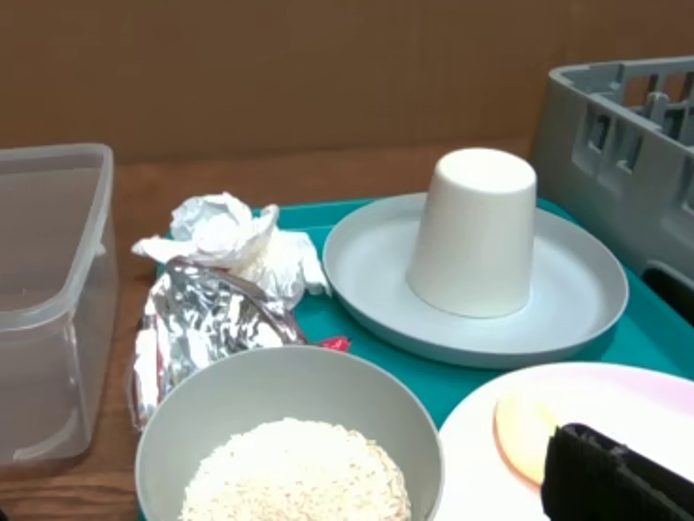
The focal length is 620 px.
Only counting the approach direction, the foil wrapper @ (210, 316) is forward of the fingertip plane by 0.20 metres.
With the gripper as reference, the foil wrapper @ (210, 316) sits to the left.
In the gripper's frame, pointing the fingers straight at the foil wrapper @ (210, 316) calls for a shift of 0.02 metres to the left and 0.11 metres down.
